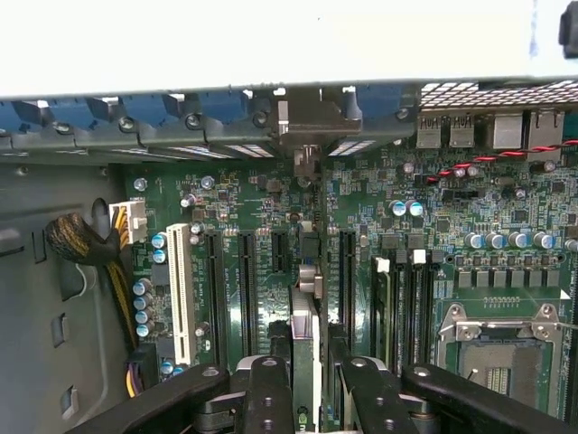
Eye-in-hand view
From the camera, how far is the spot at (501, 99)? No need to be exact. 157 millimetres
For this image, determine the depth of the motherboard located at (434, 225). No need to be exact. 213 millimetres
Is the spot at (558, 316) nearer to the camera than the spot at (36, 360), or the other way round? the spot at (36, 360)
